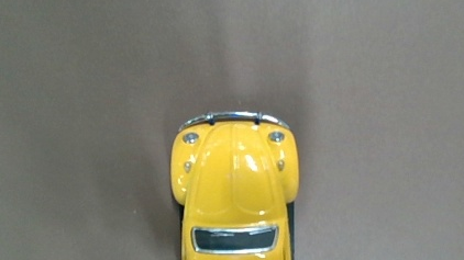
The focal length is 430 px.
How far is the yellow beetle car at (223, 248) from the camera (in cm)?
15.2
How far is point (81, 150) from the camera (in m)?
0.17
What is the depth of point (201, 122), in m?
0.16
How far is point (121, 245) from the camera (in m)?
0.17
